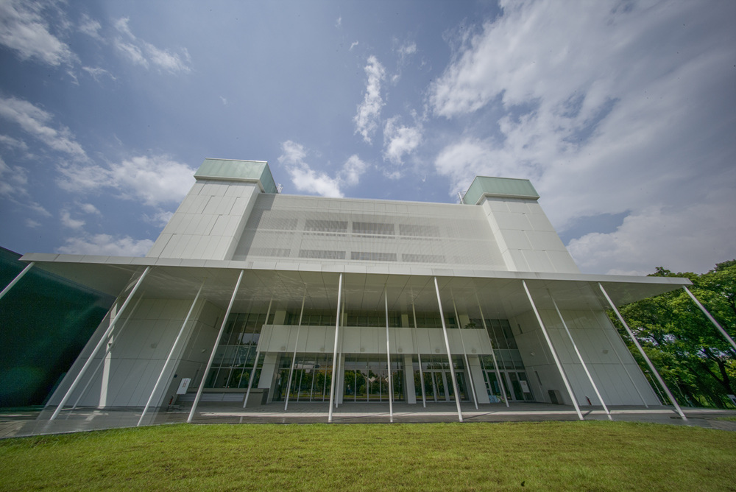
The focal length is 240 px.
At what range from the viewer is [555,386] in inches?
622

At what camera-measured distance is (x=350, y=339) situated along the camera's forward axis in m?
15.8

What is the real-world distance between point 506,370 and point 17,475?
21727mm

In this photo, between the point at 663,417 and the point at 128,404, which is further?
the point at 128,404

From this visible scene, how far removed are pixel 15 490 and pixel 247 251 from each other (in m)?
15.2

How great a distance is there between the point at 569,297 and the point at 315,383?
16887 millimetres

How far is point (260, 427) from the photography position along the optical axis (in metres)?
7.67

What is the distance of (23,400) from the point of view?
11680 mm

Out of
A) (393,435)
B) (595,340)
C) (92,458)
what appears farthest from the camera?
(595,340)

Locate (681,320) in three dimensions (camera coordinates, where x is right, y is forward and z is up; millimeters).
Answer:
(23508, 18312, -5594)

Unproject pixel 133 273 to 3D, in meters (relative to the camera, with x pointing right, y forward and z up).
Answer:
(-11.65, 12.15, -1.37)

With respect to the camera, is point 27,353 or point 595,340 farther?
point 595,340

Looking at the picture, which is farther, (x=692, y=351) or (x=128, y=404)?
(x=692, y=351)

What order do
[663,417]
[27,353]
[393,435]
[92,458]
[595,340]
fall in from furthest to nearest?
[595,340] → [27,353] → [663,417] → [393,435] → [92,458]

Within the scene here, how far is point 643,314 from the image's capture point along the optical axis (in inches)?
826

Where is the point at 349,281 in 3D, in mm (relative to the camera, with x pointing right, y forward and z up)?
(-938, 12727, -1858)

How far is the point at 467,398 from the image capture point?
16.9m

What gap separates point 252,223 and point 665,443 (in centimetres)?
2243

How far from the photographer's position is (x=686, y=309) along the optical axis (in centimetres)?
1791

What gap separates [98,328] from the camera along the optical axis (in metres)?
13.9

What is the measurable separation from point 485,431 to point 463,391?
1114cm

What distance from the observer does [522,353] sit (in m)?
18.3

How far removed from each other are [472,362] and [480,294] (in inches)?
231
